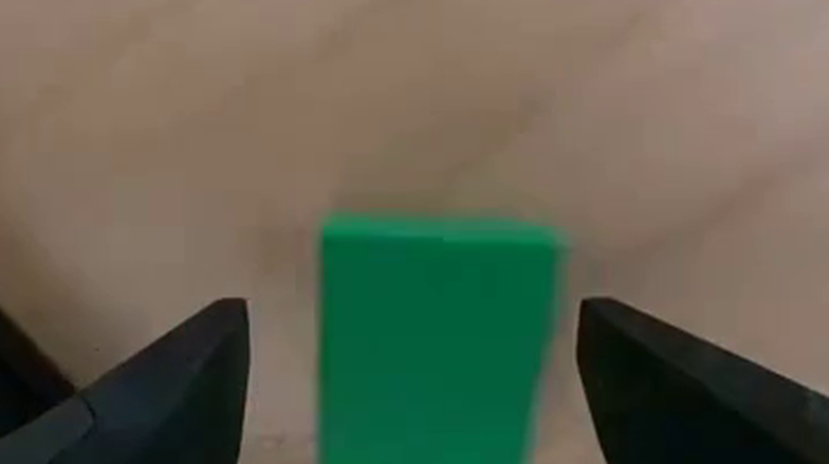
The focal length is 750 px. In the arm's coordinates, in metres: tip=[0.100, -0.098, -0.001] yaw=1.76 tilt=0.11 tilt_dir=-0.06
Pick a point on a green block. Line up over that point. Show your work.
Green block: at (435, 345)
Spot straight below the gripper: (407, 336)
Error right in the image ~ 0.004 m
Error up in the image ~ 0.002 m
Image right, in the arm's axes = (cos(yaw), sin(yaw)) = (cos(1.76), sin(1.76)) = (-0.188, 0.982)
Image up, in the arm's axes = (-sin(yaw), cos(yaw)) = (-0.982, -0.188)
Move = error right * image right + error up * image up = 0.004 * (-0.188, 0.982) + 0.002 * (-0.982, -0.188) = (-0.003, 0.004) m
Target = tip + move = (0.100, -0.098) + (-0.003, 0.004) = (0.097, -0.094) m
Length of the move = sqrt((-0.003)**2 + 0.004**2) = 0.005 m
Already lined up (within 0.02 m)? 0.005 < 0.02, so yes
